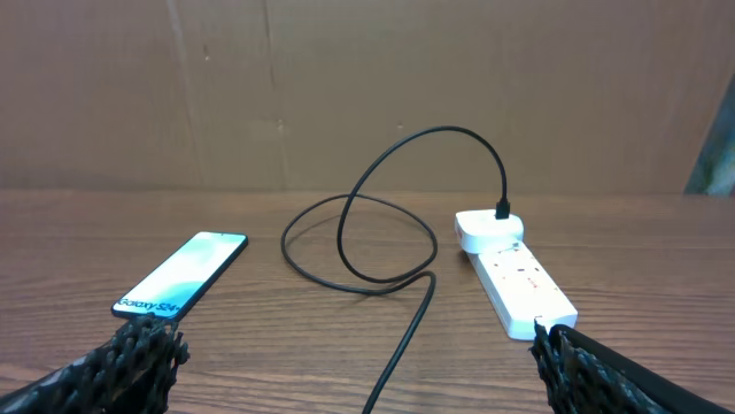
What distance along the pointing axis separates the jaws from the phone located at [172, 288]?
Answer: 25.0 cm.
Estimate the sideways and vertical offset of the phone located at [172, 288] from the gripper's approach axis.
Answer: Move 20.6 cm to the left and 17.3 cm down.
